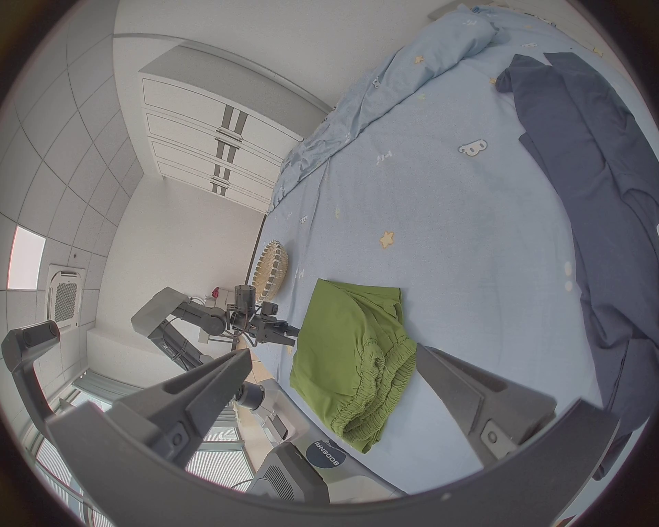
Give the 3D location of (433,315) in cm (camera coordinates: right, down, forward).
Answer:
(14.8, 7.2, 22.2)

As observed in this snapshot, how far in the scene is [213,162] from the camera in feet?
5.011

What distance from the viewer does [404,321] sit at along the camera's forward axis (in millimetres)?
256

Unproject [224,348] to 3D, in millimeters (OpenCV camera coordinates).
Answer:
(-2065, 1670, 3036)

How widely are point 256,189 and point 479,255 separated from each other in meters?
2.270

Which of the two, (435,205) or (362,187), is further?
(362,187)

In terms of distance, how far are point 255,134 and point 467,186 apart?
5.147 ft

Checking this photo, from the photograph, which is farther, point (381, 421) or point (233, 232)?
point (233, 232)

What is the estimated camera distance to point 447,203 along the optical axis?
0.245m

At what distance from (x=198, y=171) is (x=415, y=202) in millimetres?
2387

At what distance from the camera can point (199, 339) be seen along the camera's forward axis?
2.658m

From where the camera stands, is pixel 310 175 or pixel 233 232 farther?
pixel 233 232

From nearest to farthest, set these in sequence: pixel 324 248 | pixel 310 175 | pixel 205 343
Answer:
1. pixel 324 248
2. pixel 310 175
3. pixel 205 343

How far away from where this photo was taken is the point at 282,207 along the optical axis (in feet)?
3.598

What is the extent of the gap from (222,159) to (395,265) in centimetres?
199.4

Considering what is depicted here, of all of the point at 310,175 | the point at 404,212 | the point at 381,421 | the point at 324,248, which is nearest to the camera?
the point at 381,421

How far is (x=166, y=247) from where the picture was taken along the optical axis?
250.5 centimetres

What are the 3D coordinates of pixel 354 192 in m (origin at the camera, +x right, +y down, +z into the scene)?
(0.072, -0.199, 0.473)

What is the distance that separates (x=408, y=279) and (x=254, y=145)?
1672 millimetres

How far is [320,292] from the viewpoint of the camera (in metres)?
0.413

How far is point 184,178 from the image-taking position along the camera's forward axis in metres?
1.803

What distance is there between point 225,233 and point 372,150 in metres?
3.354

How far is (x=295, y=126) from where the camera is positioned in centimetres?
116.4
